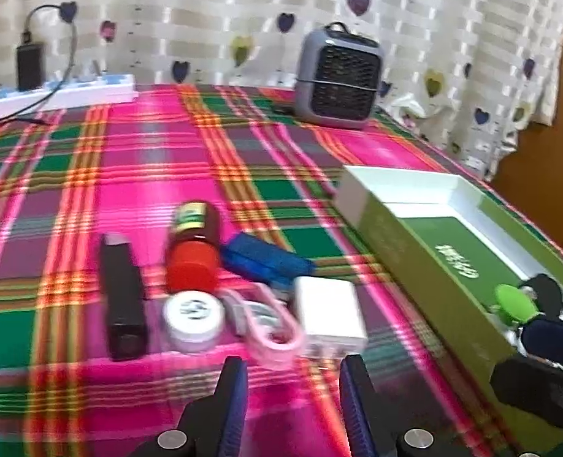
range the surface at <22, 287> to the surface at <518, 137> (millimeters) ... 1229
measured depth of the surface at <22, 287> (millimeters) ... 178
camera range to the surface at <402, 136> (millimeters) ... 558
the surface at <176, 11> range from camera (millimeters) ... 606
